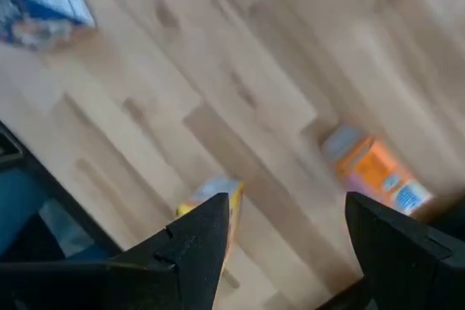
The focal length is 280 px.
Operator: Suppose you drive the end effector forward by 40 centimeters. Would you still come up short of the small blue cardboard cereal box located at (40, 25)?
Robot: no
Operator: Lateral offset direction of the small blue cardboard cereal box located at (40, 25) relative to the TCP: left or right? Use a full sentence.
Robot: To grasp the small blue cardboard cereal box located at (40, 25), the jaws have to slide left.
